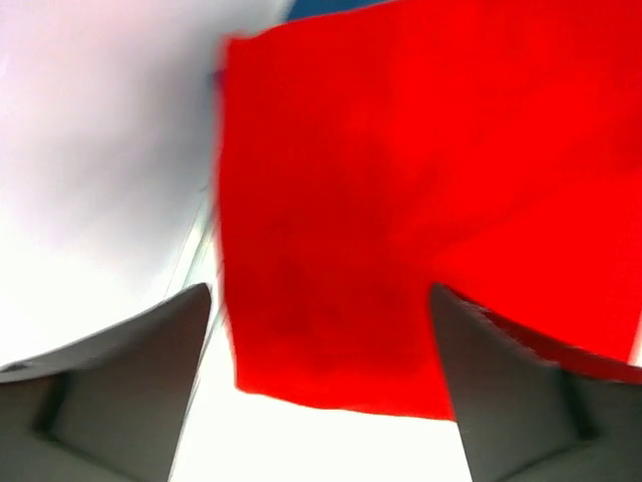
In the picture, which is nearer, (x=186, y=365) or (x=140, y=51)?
(x=186, y=365)

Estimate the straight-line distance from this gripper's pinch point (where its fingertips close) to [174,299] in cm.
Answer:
4.9

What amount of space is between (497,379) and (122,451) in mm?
87

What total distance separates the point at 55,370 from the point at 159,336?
33 millimetres

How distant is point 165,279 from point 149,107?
120 mm

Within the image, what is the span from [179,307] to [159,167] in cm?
17.6

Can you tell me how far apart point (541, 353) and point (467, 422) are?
0.043 metres

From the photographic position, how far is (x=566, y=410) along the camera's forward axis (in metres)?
0.065

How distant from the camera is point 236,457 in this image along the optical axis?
0.307 meters

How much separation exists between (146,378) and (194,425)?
241mm

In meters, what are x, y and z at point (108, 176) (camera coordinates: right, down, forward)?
(-0.129, -0.047, 0.249)

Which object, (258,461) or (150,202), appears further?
(258,461)

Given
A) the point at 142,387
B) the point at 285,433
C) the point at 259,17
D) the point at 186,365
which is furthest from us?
the point at 285,433

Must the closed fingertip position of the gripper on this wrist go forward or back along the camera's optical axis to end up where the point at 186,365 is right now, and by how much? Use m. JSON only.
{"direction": "back", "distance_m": 0.026}

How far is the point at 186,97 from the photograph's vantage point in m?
0.265

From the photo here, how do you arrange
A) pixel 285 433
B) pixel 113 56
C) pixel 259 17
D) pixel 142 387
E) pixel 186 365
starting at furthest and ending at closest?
pixel 285 433 > pixel 259 17 > pixel 113 56 > pixel 186 365 > pixel 142 387

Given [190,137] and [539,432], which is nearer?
[539,432]

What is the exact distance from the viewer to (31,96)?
21.4 cm

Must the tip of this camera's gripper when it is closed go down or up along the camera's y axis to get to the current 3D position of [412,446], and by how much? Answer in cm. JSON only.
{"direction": "down", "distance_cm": 12.7}

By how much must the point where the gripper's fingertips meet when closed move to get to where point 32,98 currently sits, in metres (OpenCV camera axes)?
(-0.151, -0.100, 0.065)

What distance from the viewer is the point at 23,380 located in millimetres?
63

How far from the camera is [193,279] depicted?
29.9 centimetres

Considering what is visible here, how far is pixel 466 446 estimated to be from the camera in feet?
0.366

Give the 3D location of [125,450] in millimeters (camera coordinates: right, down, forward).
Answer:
(-42, 45, 88)

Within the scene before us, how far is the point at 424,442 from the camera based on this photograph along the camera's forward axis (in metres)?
0.285

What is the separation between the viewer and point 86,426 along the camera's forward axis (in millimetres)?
74

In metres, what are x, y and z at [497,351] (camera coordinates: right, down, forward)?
(0.043, 0.024, 0.091)
